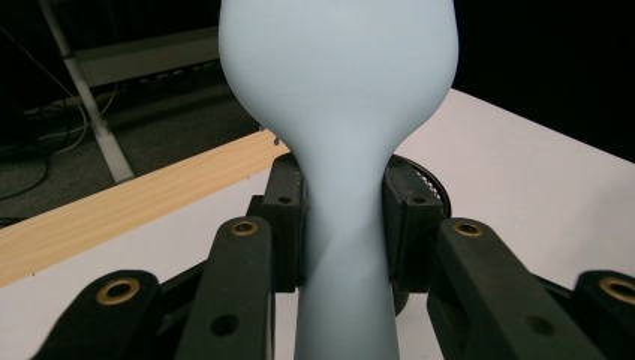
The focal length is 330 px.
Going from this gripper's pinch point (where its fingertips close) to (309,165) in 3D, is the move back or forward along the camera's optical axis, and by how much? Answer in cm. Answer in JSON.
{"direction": "back", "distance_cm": 1.8}

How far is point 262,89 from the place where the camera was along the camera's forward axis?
0.296ft

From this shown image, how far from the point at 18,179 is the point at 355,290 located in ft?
5.460

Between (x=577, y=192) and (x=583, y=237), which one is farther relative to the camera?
(x=577, y=192)

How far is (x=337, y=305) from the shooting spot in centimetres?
7.7

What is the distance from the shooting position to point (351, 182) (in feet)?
0.284

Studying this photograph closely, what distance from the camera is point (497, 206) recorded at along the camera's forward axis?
1.125 feet

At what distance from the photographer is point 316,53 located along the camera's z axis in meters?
0.081

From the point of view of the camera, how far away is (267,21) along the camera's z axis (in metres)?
0.083

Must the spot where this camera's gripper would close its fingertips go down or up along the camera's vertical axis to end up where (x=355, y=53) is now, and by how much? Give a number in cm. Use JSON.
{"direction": "up", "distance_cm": 3.4}

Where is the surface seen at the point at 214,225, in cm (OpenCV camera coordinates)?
(-9.7, 4.3, 30.9)

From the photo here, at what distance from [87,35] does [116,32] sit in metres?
0.122

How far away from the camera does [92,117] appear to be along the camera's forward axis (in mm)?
1361

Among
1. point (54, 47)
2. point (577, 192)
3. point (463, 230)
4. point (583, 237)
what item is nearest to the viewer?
point (463, 230)

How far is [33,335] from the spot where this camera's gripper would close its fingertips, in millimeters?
262

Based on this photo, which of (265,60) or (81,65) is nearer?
(265,60)

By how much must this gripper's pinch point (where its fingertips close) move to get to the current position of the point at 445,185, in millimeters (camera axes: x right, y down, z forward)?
(134, 4, 252)

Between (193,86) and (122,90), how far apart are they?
1.270 ft

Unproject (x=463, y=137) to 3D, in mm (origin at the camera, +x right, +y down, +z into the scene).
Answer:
(198, -58, 439)

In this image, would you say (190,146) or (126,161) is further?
(190,146)

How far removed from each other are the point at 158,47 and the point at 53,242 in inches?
53.52

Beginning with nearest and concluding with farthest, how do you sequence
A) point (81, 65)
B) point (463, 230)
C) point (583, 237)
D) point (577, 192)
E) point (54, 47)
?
point (463, 230) → point (583, 237) → point (577, 192) → point (81, 65) → point (54, 47)

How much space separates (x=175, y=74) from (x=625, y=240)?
85.96 inches

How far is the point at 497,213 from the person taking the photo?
33.4 cm

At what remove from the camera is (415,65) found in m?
0.083

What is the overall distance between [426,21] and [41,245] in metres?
0.383

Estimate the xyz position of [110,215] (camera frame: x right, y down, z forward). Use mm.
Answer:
(-218, 37, 340)
